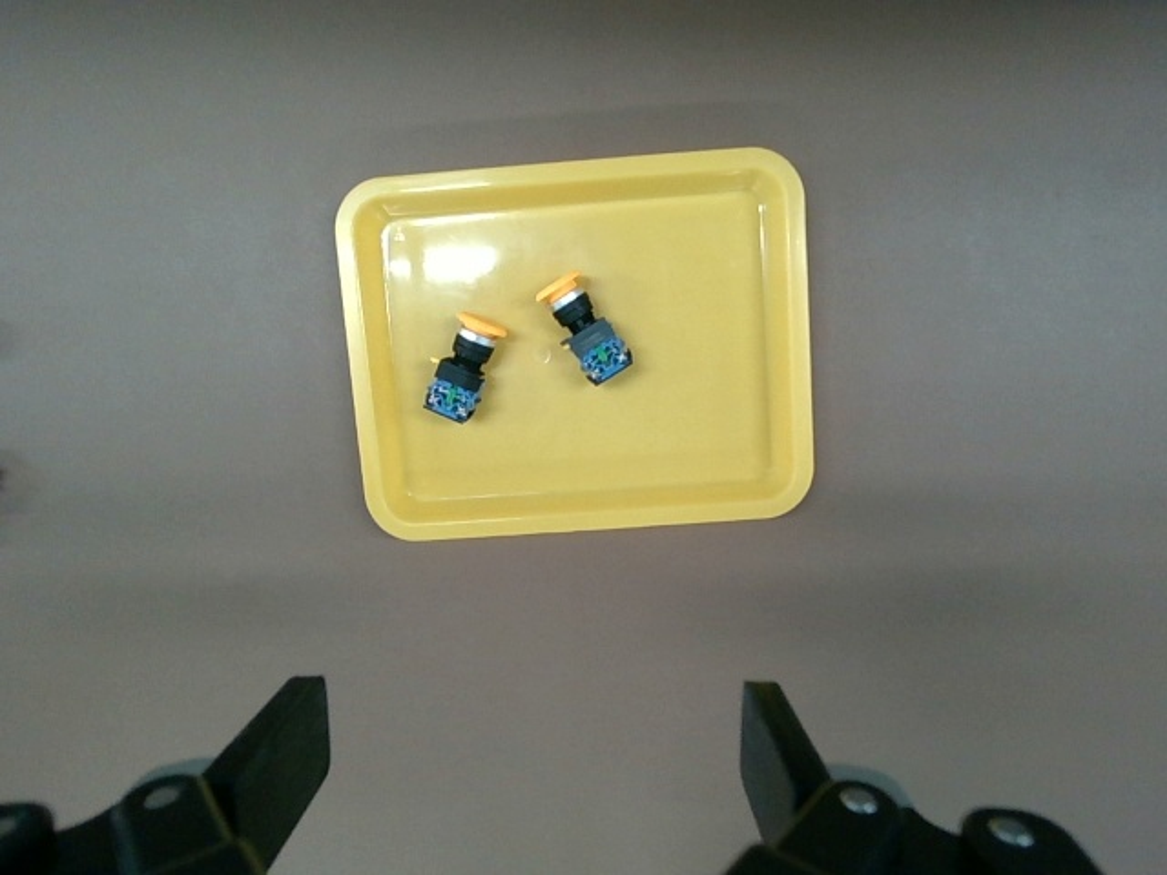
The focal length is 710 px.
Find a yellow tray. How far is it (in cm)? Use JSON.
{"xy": [686, 245], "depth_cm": 52.7}
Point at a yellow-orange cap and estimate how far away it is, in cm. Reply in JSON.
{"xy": [566, 283], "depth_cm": 49.9}
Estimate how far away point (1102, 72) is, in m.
0.50
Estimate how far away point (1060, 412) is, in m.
0.54
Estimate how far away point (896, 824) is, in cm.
9.9
